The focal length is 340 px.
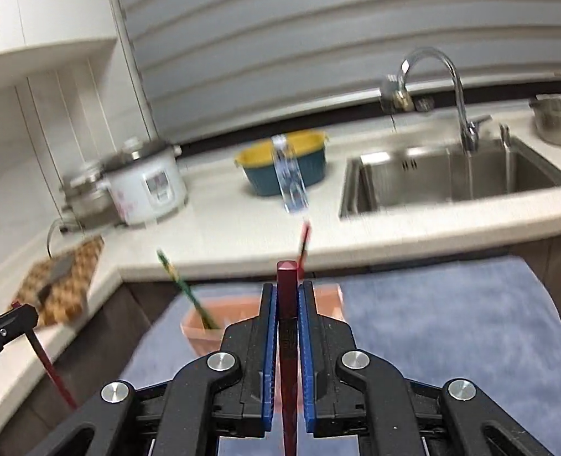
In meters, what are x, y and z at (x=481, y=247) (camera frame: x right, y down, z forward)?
(0.374, 0.040, 0.561)

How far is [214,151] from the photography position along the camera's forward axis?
132.1cm

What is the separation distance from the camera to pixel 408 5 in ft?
2.856

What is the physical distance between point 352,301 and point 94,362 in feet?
2.018

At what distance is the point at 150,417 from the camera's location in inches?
2.51

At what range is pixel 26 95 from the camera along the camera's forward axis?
38.88 inches

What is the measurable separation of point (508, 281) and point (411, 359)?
221 mm

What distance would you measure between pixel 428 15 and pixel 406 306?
92.3 cm

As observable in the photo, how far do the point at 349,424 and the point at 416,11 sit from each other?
1170 mm

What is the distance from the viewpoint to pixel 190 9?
102.3 cm

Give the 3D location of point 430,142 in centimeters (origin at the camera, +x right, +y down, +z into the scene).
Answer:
(49.3, -27.7, 102.5)

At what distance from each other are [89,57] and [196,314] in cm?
129.6

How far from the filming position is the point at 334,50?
1004mm

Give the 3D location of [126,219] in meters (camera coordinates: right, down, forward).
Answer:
(-0.488, -0.021, 1.011)

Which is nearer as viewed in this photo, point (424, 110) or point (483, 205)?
point (483, 205)

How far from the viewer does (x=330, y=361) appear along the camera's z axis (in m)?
0.084

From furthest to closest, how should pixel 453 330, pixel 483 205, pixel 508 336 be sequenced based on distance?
1. pixel 483 205
2. pixel 453 330
3. pixel 508 336

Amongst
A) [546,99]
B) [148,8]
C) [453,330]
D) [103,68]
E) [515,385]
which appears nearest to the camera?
[515,385]

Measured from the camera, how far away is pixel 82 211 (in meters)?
1.073

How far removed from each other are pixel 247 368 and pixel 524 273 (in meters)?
0.571

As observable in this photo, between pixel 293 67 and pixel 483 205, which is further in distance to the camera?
pixel 293 67

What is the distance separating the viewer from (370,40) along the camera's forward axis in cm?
96.2

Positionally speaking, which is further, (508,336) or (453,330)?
(453,330)
